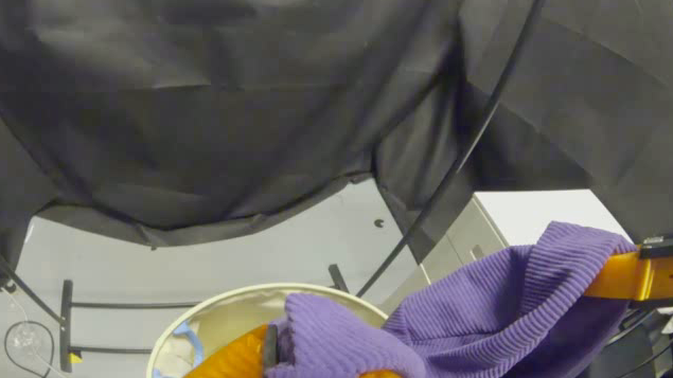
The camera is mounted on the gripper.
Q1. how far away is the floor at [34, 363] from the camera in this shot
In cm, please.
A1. Estimated at 48.2 cm.

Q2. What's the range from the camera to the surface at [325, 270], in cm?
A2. 101.1 cm.

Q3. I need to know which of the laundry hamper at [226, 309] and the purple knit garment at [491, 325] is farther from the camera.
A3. The laundry hamper sits farther back.

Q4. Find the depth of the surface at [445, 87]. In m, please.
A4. About 1.275 m.

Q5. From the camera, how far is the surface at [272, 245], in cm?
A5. The depth is 102.3 cm.

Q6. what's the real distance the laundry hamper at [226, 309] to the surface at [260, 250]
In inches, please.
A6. Just about 20.3 in.

